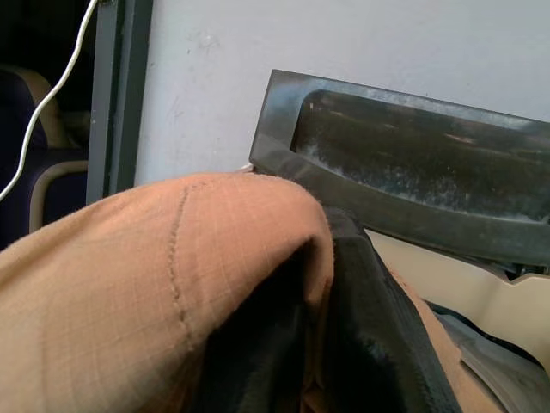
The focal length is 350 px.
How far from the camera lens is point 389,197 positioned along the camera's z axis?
43.7cm

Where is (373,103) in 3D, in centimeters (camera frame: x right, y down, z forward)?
(12.5, -12.5, 44.5)

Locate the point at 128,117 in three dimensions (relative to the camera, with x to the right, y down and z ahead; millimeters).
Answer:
(-318, -182, 758)

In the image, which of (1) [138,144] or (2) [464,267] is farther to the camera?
(1) [138,144]

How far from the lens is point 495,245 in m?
0.392

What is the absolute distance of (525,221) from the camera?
15.58 inches

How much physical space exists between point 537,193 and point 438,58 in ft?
0.952

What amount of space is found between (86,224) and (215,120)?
0.675 meters

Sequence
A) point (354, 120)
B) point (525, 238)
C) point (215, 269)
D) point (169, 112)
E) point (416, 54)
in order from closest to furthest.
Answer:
point (215, 269), point (525, 238), point (354, 120), point (416, 54), point (169, 112)

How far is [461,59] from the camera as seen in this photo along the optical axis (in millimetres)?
562

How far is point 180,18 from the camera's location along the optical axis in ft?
2.313

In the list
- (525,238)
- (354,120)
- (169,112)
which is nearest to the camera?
(525,238)

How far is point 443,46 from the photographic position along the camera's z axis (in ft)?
1.861

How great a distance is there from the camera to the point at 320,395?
0.229ft

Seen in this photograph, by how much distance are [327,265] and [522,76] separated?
2.077 feet

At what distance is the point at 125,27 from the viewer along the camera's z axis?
0.724m

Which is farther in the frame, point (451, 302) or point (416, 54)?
point (416, 54)

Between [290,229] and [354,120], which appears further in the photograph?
[354,120]

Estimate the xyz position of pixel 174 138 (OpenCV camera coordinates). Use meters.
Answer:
(-0.222, -0.137, 0.769)

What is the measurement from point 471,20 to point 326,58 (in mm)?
233

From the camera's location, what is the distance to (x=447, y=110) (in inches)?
16.31

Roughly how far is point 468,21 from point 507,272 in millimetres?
392

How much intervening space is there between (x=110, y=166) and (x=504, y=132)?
0.742 metres
